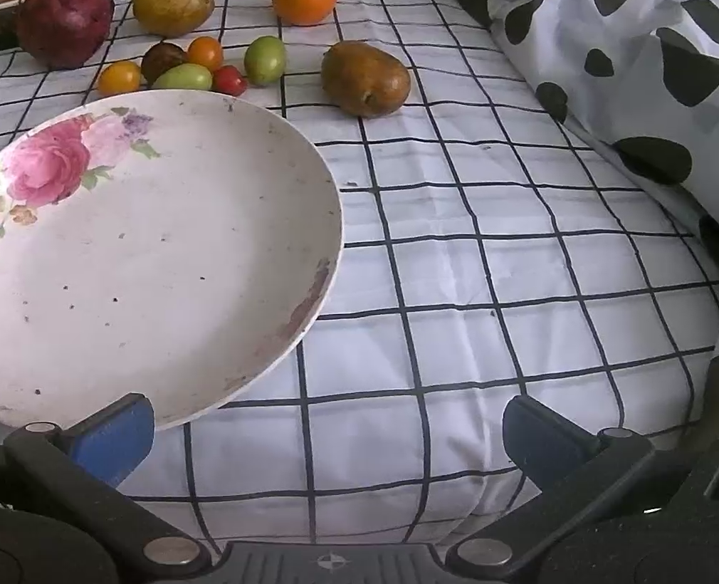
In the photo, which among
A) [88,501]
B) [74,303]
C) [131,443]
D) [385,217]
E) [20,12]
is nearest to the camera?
[88,501]

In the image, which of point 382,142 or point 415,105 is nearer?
point 382,142

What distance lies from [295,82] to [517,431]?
11.37 inches

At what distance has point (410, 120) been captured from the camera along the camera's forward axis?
1.059 ft

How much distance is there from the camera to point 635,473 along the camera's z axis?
0.07 metres

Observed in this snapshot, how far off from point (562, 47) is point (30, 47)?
40.0cm

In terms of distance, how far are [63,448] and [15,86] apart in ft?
1.23

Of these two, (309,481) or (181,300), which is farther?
(181,300)

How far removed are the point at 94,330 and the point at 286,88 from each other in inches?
8.17

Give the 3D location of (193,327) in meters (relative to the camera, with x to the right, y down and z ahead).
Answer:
(-0.071, 0.016, 0.219)

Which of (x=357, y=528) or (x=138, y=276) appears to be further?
(x=138, y=276)

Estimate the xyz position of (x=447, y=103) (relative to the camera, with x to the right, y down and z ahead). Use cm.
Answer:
(6.0, -12.5, 33.7)

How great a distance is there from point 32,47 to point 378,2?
295 mm

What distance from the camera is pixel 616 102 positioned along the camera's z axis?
1.038ft

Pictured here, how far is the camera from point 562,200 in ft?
0.96

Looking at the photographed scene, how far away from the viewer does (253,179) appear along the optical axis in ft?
0.87

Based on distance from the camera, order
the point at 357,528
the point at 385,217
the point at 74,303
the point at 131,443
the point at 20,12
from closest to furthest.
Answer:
the point at 131,443
the point at 357,528
the point at 74,303
the point at 385,217
the point at 20,12

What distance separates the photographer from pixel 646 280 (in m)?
0.26

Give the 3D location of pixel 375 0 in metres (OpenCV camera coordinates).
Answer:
(0.017, -0.260, 0.428)

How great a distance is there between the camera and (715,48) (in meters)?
0.30

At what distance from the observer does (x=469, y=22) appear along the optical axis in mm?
414

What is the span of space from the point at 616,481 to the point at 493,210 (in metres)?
0.23

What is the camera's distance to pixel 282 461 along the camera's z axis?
0.20 m
